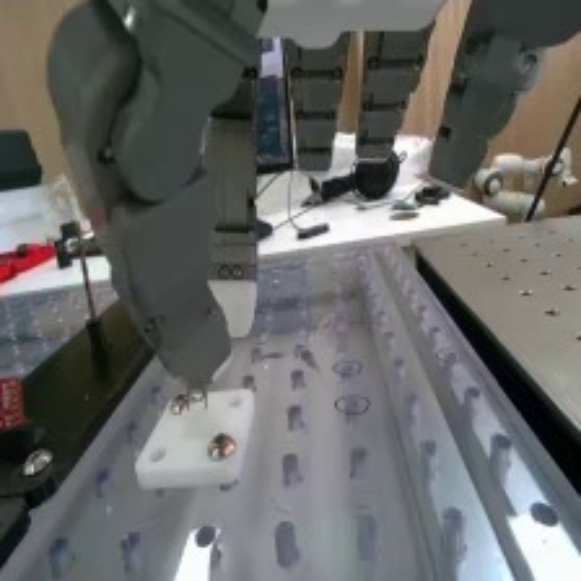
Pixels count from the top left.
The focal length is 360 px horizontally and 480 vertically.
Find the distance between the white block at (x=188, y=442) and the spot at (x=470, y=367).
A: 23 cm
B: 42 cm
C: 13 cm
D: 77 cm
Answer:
C
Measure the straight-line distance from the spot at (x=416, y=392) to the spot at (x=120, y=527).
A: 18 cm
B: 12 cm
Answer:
B
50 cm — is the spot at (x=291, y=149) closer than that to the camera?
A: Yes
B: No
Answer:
B
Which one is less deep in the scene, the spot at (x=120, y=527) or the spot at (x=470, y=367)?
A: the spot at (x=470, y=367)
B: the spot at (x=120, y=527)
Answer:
B
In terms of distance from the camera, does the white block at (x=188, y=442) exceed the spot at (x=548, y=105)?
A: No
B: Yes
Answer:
A
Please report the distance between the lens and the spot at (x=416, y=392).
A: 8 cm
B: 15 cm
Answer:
B
